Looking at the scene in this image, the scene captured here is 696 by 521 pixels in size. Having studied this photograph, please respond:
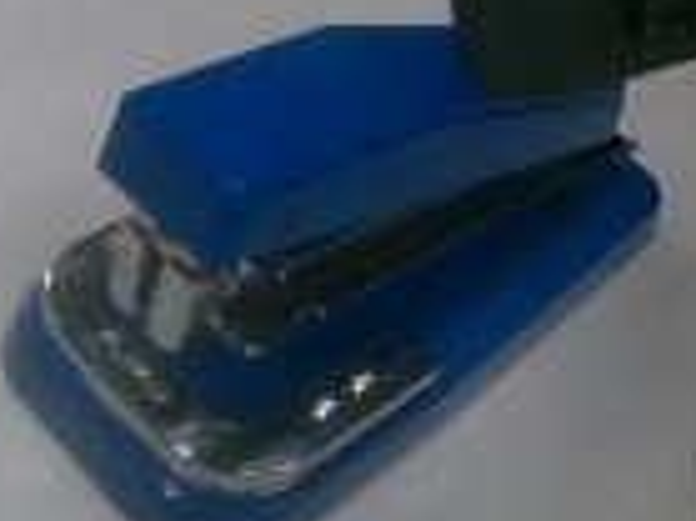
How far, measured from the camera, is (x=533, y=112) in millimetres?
185

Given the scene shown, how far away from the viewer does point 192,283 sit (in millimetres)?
145

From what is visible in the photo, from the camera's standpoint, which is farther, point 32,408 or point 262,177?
point 32,408

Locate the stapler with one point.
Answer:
[348, 237]

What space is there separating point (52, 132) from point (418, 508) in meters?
0.10

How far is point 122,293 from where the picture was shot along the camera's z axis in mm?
152

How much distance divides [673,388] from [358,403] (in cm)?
7.1

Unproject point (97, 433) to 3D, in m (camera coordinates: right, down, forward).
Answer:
(-0.038, 0.026, 0.161)

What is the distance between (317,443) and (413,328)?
31 millimetres

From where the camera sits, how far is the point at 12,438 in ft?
0.54

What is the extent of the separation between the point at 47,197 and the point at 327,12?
0.10 meters

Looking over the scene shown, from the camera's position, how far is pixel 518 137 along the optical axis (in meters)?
0.19

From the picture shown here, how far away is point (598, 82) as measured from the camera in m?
0.14

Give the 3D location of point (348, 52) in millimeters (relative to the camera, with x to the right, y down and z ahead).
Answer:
(-1, -30, 161)

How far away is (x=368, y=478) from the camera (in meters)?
0.18

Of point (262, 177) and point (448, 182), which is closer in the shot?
point (262, 177)

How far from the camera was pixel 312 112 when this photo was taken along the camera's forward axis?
0.486 feet
